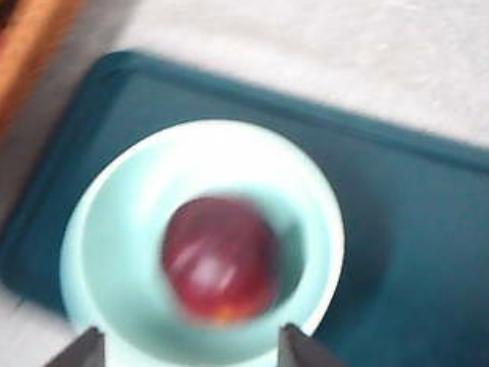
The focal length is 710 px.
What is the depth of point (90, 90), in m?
0.418
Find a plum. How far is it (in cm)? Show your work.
Position in the image: (219, 260)
Edges: (219, 196), (219, 323)
Span in the image = 323 - 196 = 127 px
Actual span ≈ 5.6 cm
Distance from the camera = focal length · actual span / span in the image = 710 · 5.6 / 127 = 31.3 cm
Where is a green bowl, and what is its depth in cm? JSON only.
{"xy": [128, 340], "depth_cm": 31.3}
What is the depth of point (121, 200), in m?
0.345
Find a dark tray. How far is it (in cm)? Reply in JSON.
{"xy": [462, 260], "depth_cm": 33.8}
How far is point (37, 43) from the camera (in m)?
0.405
